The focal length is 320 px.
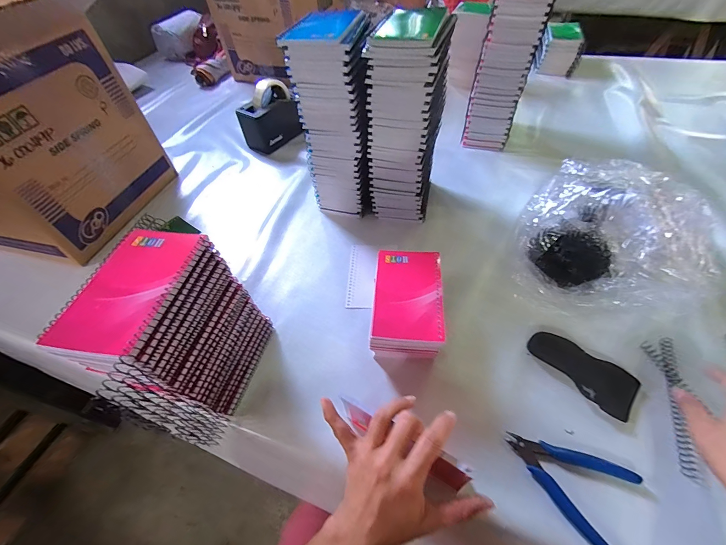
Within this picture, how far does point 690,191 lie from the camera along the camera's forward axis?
423mm

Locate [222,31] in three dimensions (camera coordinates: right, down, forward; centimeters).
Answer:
(-39.5, -67.6, 90.2)

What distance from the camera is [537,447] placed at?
1.136 feet

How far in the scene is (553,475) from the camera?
0.33 metres

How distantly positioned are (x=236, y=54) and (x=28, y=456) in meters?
1.37

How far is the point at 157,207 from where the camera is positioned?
68.5 centimetres

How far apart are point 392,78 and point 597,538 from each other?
21.32 inches

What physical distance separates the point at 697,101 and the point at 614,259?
0.69 metres

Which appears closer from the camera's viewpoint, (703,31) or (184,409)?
(184,409)

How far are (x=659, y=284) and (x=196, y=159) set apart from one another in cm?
85.2

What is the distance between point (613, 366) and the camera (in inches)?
15.12

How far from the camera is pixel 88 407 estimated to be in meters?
1.08

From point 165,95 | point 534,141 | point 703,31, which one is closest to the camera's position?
point 534,141

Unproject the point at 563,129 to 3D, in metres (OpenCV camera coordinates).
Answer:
(0.484, -0.346, 0.778)

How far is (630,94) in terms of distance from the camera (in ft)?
2.61

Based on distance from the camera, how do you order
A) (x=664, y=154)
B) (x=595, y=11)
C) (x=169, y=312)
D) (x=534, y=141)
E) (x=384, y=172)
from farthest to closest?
1. (x=595, y=11)
2. (x=534, y=141)
3. (x=664, y=154)
4. (x=384, y=172)
5. (x=169, y=312)

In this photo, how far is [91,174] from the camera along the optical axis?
0.54 metres

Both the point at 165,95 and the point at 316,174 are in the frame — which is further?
the point at 165,95

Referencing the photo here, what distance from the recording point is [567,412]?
0.37 meters

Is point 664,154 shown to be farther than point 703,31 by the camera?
No

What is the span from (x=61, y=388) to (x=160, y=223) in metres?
1.06

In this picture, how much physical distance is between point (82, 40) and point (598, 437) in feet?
2.90

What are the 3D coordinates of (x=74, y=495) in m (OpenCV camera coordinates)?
(-0.920, 0.712, 1.027)
